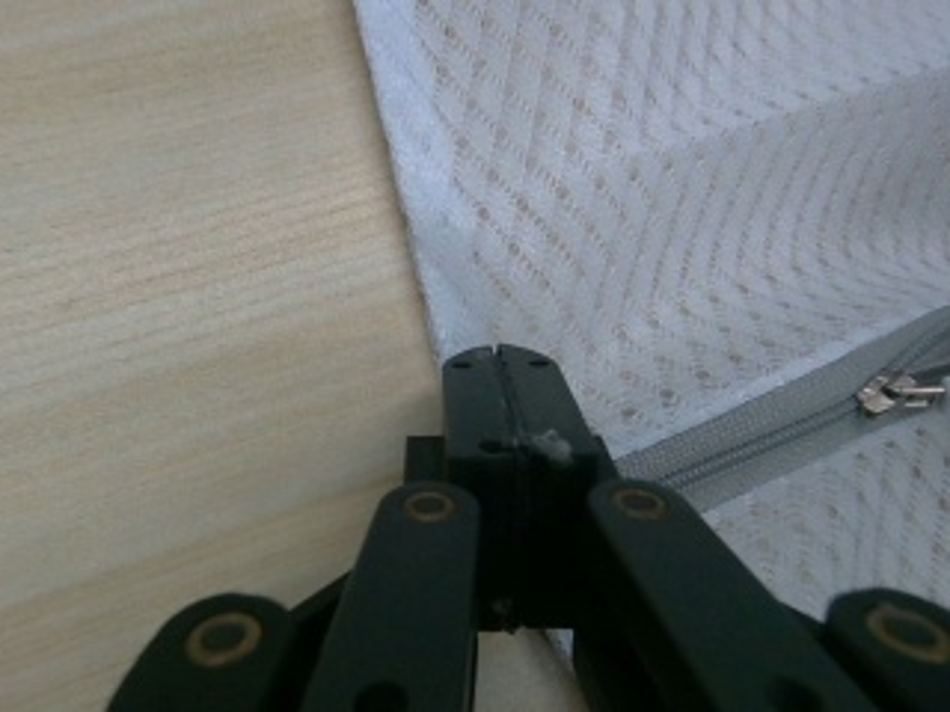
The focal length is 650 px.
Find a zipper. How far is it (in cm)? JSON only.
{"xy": [877, 387], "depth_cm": 11.4}
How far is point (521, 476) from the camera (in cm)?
7.6
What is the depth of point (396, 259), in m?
0.12
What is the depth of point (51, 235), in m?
0.11
